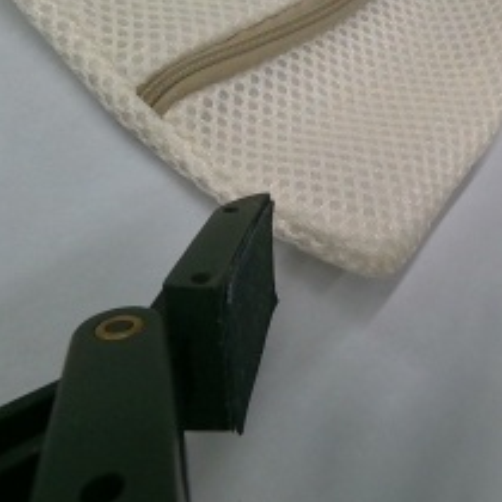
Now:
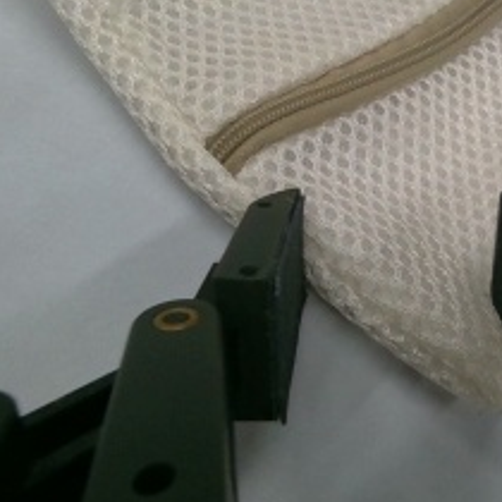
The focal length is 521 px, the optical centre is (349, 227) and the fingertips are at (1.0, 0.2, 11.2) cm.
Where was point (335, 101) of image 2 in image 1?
[244, 56]
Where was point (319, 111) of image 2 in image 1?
[230, 64]
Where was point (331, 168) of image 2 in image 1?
[242, 111]
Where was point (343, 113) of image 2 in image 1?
[251, 66]
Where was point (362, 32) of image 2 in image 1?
[264, 0]
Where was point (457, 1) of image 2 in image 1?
out of view
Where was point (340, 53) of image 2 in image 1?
[246, 18]
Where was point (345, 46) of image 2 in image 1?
[250, 12]
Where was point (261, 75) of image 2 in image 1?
[181, 35]
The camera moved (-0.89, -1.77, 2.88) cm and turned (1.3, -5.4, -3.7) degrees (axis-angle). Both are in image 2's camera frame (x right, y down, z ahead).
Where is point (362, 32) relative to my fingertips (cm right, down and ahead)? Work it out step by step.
Same point in image 1: (264, 0)
Lens distortion: small
With the camera's turn undone = (264, 0) rotated by (-1.3, 5.4, 3.7) degrees = (328, 13)
Parallax in x = 328 - 362 = -34 px
Pixels from centre = 328 - 349 = -21 px
Depth = (focal length * move right - pixels from centre * move ahead) / parallax = (521 * (-0.89) - (-21) * 2.88) / (-34) = (-463.69 - (-60.48)) / (-34) = -403.21 / (-34) = 11.9 cm
Right of the camera = (x - centre x) * depth / focal length = (362 - 349) * 11.9 / 521 = 0.3 cm
Down from the camera = (y - centre y) * depth / focal length = (32 - 227) * 11.9 / 521 = -4.5 cm
From the fingertips = (right, down, depth) - fingertips = (0.3, -4.5, 11.9) - (1.0, 0.2, 11.2) = (-0.7, -4.7, 0.7) cm
If I closed now, would that point be between the fingertips? no
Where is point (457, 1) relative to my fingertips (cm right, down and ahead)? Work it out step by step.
Same point in image 1: out of view, so can't triangulate
Depth: about 13.9 cm
Right of the camera = (x - centre x) * depth / focal length = (457 - 349) * 13.9 / 521 = 2.9 cm
Down from the camera = (y - centre y) * depth / focal length = (1 - 227) * 13.9 / 521 = -6.0 cm
From the fingertips = (right, down, depth) - fingertips = (2.9, -6.0, 13.9) - (1.0, 0.2, 11.2) = (1.9, -6.2, 2.7) cm
If I closed now, would that point be between the fingertips? no
